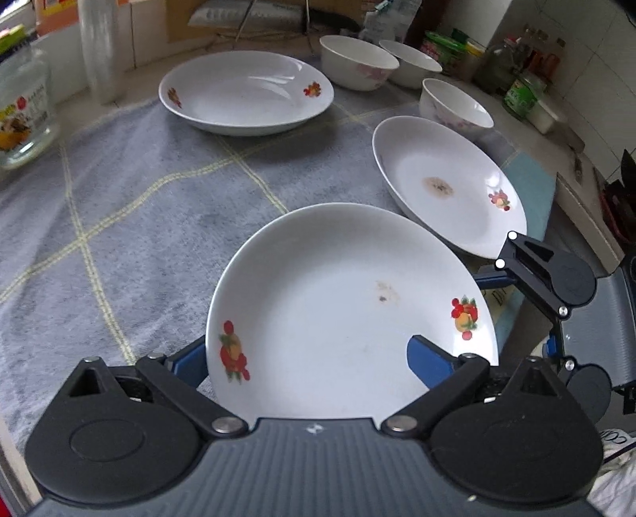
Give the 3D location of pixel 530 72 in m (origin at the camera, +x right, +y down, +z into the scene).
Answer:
(0.488, -0.442, 0.422)

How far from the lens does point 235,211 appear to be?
0.205 metres

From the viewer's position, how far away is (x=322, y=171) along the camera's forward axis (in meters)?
0.247

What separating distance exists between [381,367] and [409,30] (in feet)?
2.202

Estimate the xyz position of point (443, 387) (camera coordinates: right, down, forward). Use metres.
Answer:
(0.036, 0.034, 0.074)

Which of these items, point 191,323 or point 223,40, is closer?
point 191,323

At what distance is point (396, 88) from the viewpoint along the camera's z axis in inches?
14.88

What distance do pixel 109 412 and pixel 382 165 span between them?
0.252 m

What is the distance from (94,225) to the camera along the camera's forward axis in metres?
0.173

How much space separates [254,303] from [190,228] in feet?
0.242

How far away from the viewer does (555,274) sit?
6.37 inches

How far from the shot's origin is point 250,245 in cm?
15.6

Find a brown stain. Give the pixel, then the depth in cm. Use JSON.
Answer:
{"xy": [439, 187], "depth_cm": 27.0}

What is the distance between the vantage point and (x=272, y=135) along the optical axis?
256 mm

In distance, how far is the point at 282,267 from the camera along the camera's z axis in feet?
0.566

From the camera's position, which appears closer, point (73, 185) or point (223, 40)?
point (73, 185)

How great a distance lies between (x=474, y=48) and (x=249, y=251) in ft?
2.258

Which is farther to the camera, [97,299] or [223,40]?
[223,40]

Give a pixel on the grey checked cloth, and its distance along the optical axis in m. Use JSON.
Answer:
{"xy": [139, 207], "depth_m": 0.187}
